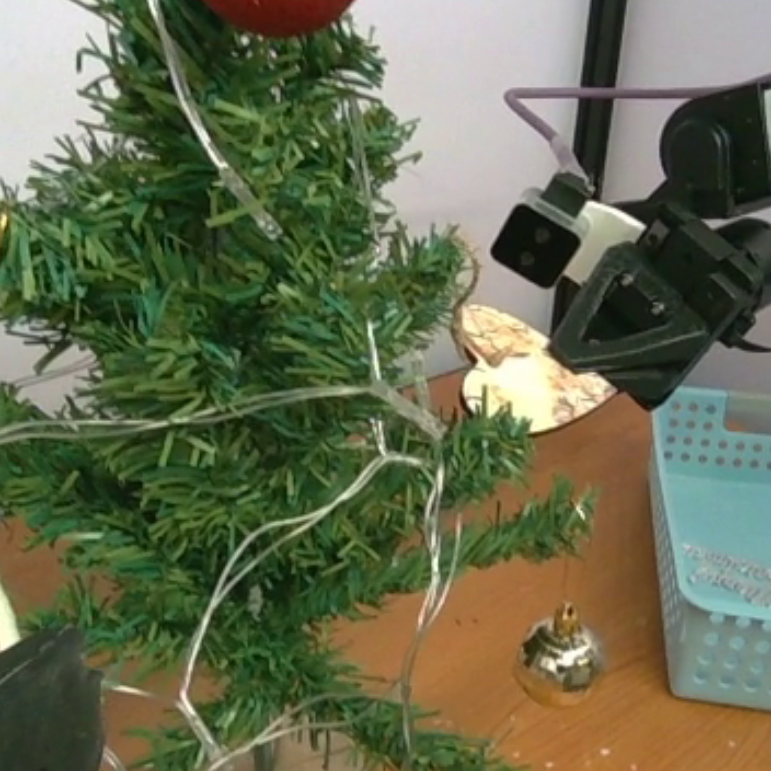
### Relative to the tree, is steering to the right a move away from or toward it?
Away from.

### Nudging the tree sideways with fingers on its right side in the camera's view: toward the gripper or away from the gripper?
Away from the gripper.

